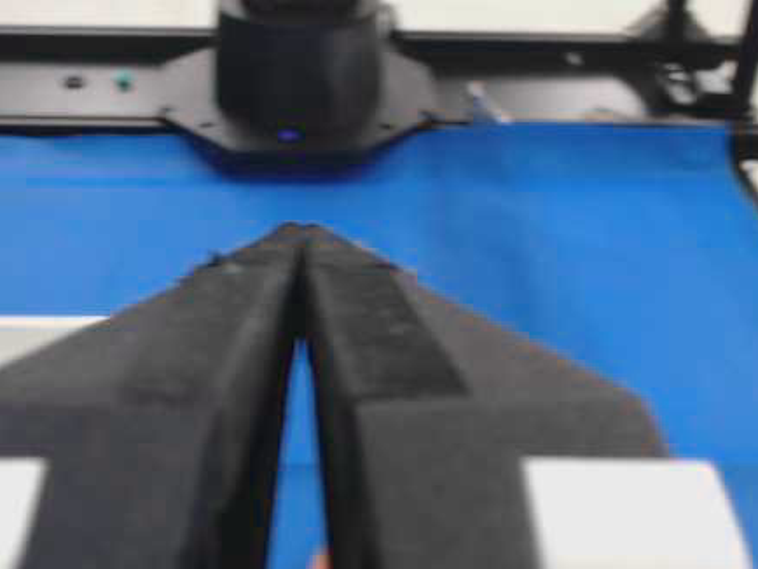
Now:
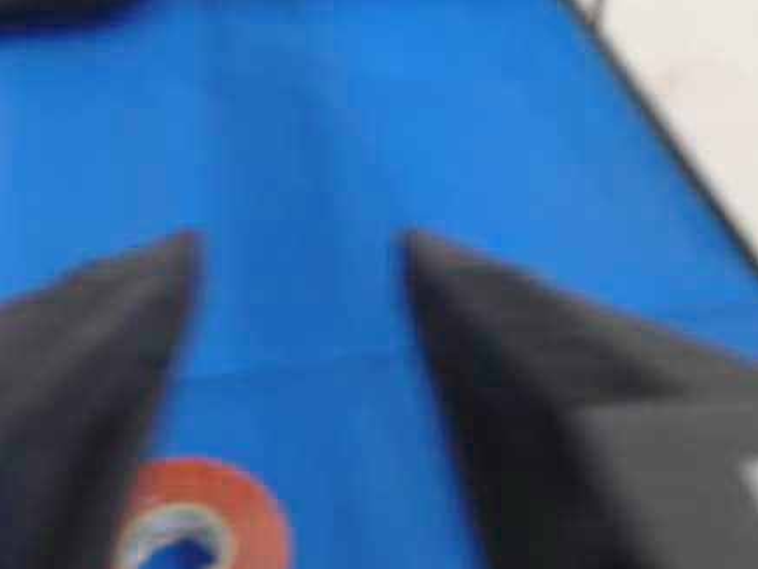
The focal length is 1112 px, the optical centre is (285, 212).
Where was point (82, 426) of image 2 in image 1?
on the gripper
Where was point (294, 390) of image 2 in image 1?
hidden
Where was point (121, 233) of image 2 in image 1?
hidden
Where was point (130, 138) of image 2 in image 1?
hidden
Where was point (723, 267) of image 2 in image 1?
out of view
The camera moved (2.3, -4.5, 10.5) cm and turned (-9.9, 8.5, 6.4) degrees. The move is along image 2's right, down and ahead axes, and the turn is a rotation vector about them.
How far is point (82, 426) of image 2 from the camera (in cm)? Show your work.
Match in image 1: it moves with the camera, so can't triangulate
Estimated depth ≈ 9.1 cm
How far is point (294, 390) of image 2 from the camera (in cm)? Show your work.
Match in image 1: hidden, so can't triangulate
Estimated depth ≈ 44.5 cm
